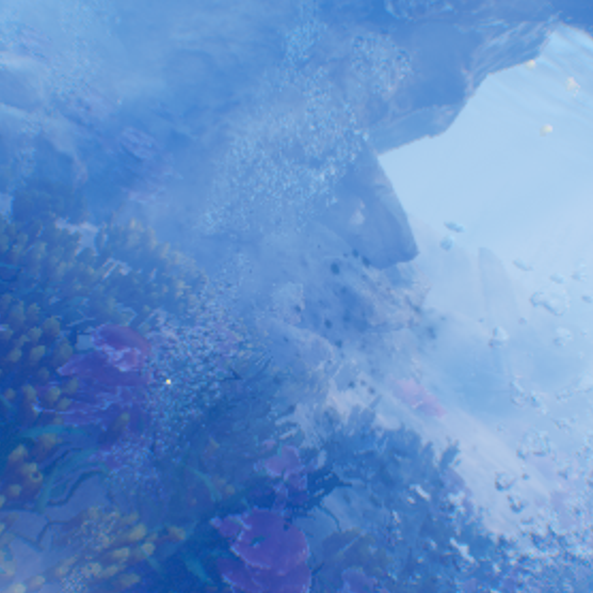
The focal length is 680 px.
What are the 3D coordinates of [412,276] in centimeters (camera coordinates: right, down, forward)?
(310, -53, 1796)

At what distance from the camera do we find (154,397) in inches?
334

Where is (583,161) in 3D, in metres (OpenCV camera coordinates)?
(26.76, -12.58, 62.80)

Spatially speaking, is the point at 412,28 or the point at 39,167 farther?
the point at 412,28

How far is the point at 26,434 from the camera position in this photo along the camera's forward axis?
6438 mm

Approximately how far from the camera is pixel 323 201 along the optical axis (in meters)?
17.4

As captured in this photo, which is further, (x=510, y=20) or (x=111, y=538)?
(x=510, y=20)

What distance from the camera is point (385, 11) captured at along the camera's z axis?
48.4 feet

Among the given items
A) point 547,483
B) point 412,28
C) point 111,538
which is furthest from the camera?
point 547,483

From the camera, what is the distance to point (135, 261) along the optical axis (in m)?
13.0

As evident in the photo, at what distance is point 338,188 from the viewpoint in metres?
17.4

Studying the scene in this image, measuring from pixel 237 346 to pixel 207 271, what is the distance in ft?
18.1

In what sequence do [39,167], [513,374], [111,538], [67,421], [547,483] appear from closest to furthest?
[111,538], [67,421], [39,167], [547,483], [513,374]

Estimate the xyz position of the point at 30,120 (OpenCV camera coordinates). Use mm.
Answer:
(-5317, -3533, 14005)

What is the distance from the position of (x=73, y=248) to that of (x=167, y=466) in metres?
4.29

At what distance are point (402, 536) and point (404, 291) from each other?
6.98 meters

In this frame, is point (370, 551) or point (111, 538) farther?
point (370, 551)

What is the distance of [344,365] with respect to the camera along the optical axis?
1706 centimetres

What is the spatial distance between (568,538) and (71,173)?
12659 mm

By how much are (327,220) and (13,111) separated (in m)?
7.49

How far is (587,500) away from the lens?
17.7 m

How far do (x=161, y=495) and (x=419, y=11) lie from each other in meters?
10.7

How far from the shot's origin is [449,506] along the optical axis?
44.9 ft
